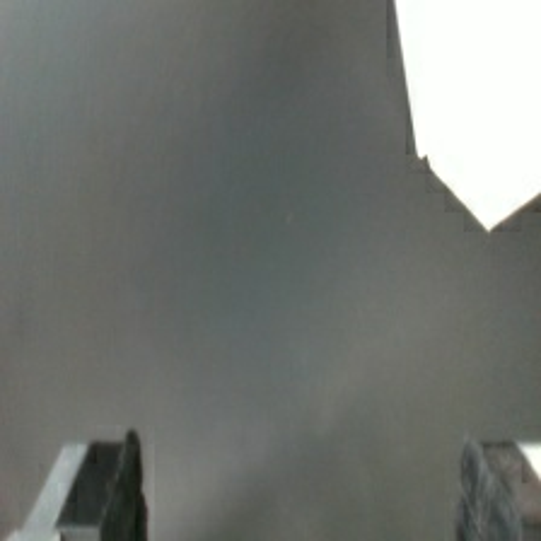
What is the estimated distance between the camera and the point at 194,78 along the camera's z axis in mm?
128

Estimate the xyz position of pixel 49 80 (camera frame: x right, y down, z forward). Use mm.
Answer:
(-73, -34, 125)

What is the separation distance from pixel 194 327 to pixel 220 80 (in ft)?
0.178

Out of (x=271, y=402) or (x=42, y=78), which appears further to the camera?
(x=271, y=402)

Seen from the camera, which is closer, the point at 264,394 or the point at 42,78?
the point at 42,78

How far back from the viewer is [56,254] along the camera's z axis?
0.138 m

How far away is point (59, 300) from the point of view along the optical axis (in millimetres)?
142

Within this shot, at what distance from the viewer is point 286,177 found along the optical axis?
0.454ft

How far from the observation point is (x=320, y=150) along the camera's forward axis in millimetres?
137

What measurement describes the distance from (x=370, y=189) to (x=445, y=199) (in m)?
0.029

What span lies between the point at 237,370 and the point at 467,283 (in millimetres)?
95

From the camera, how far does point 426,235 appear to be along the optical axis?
148mm

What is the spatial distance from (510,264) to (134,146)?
0.481 feet

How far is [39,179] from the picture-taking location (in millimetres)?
132

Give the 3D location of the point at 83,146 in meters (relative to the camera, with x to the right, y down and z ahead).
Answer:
(-0.065, -0.023, 0.130)

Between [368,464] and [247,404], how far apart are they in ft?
0.188

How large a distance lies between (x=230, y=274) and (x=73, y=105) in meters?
0.062

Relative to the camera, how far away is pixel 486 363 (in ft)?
0.535

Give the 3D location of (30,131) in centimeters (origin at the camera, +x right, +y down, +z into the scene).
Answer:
(-8.2, -2.5, 12.8)

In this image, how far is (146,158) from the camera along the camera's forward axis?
0.133 metres
